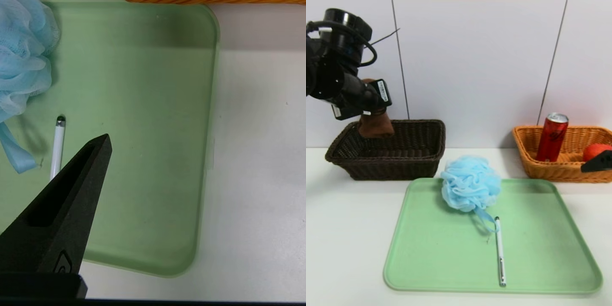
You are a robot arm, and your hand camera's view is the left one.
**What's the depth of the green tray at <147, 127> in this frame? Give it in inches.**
11.2 inches

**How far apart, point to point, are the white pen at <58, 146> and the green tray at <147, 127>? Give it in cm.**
10.1 centimetres

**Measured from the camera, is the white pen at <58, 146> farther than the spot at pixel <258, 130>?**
yes

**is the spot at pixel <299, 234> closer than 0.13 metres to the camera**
no

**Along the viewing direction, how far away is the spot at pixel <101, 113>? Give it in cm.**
30.0 centimetres

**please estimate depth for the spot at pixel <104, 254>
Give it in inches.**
12.1 inches

